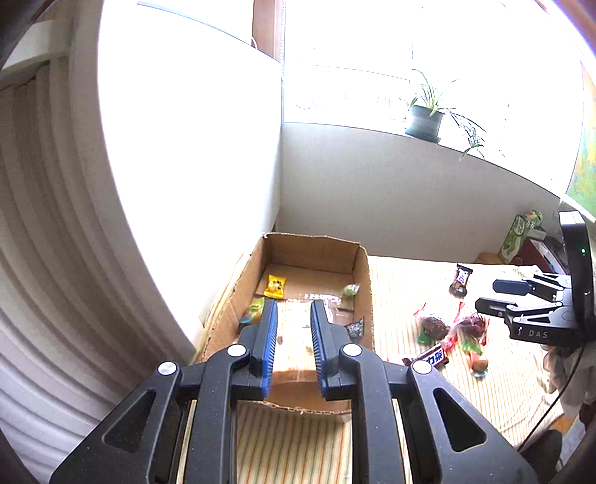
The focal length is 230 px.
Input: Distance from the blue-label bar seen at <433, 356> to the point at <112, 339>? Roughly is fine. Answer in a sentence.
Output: The direct distance between the point at <112, 339> and the blue-label bar seen at <433, 356> works out to 44 cm.
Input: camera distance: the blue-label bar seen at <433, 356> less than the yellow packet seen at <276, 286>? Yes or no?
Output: Yes.
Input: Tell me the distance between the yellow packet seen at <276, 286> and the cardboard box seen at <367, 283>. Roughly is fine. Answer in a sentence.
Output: Measured in 3D, the distance from the yellow packet seen at <276, 286> to the cardboard box seen at <367, 283> is 13 cm.
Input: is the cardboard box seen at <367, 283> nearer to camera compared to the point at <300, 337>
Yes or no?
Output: No.
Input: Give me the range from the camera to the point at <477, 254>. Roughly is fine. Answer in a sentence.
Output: The point at <477, 254> sits 85 cm from the camera.
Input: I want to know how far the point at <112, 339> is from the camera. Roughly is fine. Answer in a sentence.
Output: Looking through the camera, the point at <112, 339> is about 23 cm away.
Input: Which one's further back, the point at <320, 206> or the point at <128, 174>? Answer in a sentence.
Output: Of the point at <320, 206> and the point at <128, 174>, the more distant from the viewpoint is the point at <320, 206>.
